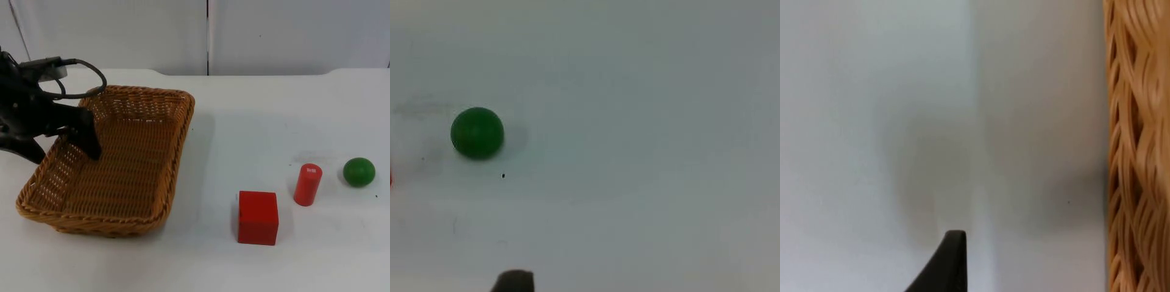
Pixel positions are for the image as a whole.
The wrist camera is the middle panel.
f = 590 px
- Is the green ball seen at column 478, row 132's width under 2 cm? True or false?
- False.
